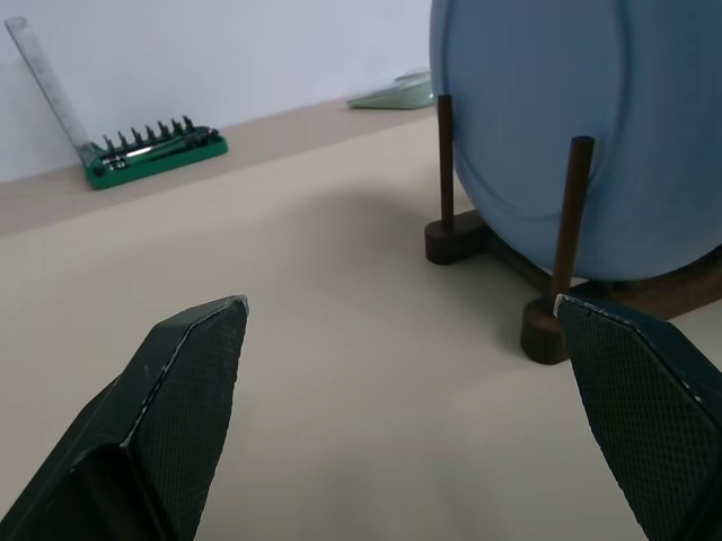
Prompt: what's the real distance the spot at (456, 488) to the thin dark pegs seen at (570, 231)
Not visible? Then just say 'absent'.
Response: Around 0.100 meters.

